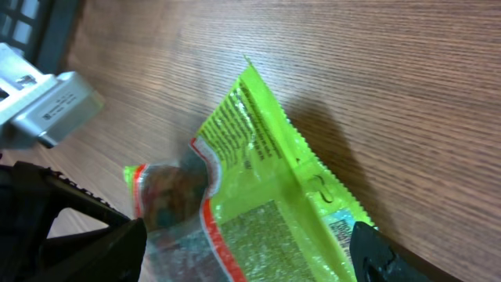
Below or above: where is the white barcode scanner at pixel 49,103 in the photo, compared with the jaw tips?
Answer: Above.
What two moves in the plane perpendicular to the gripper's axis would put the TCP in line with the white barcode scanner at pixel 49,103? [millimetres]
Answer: Left: 107 mm / up: 33 mm.
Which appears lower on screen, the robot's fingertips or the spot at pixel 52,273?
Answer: The spot at pixel 52,273.
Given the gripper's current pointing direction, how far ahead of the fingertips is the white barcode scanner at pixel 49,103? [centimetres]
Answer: ~5.9 cm.
